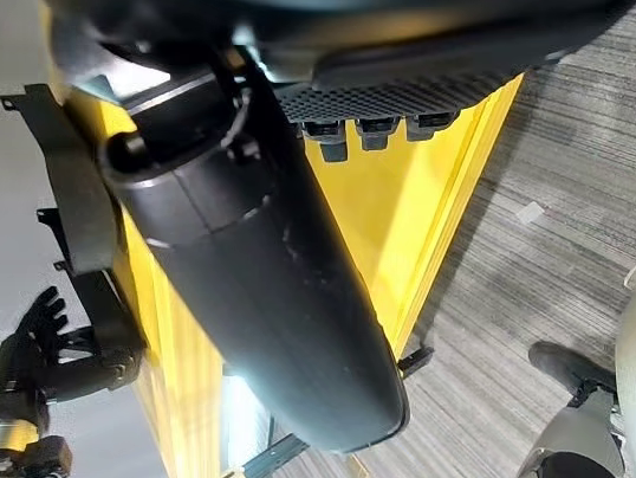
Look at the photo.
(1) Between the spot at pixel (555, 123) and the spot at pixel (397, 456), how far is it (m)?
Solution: About 1.005 metres.
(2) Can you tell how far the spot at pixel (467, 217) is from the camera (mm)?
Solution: 719 millimetres or so.
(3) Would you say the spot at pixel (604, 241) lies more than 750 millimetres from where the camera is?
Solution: No
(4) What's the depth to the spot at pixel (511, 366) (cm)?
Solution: About 71.7 centimetres from the camera.
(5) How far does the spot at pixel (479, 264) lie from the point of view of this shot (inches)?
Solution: Depth: 28.4 inches.
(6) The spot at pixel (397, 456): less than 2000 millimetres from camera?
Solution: Yes
